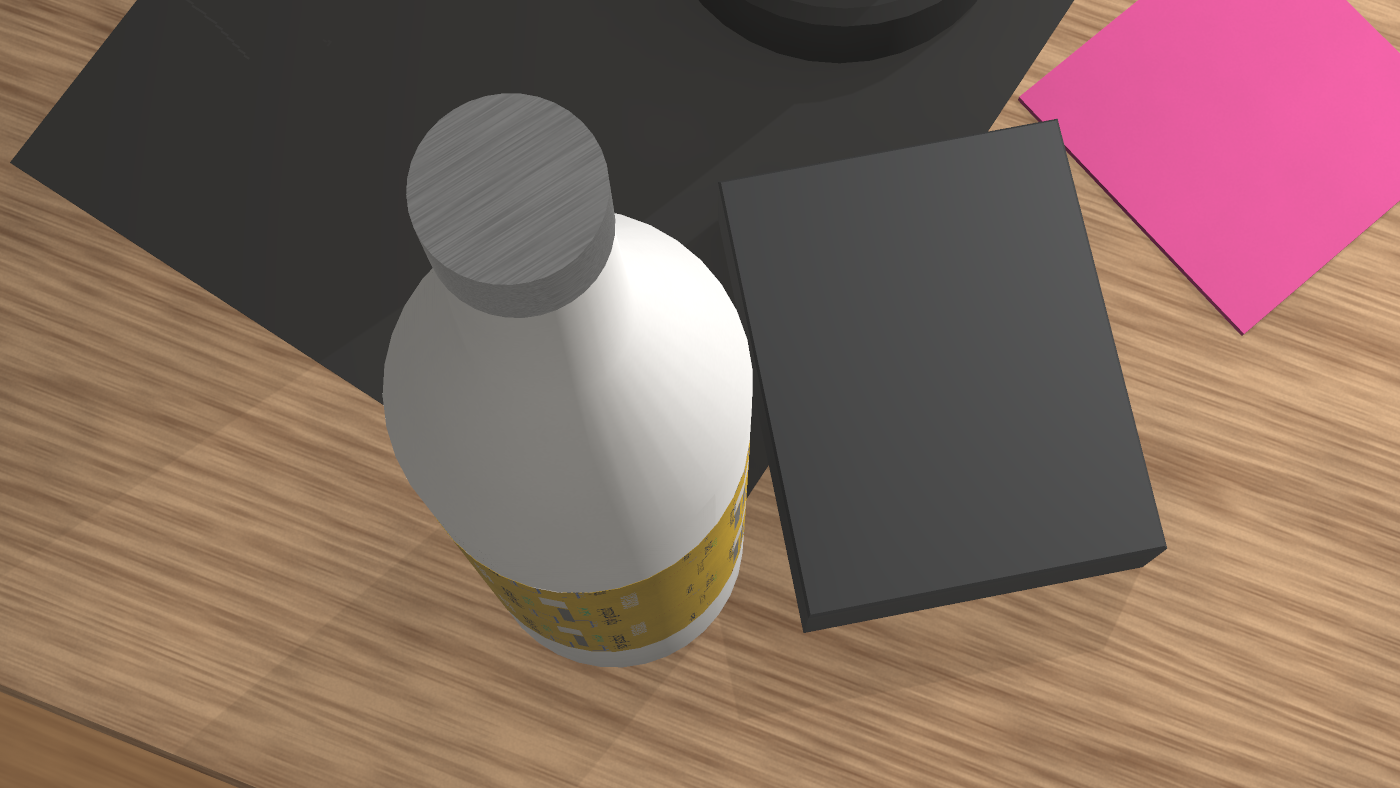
- what's the gap in depth from the bottle at pixel 568,389 to point 863,551
- 0.200 meters
- Compute the depth of point 919,186 in camera coordinates.
- 0.567 meters
- In this picture, how far from the camera is the box at pixel 936,376?
- 0.553 meters
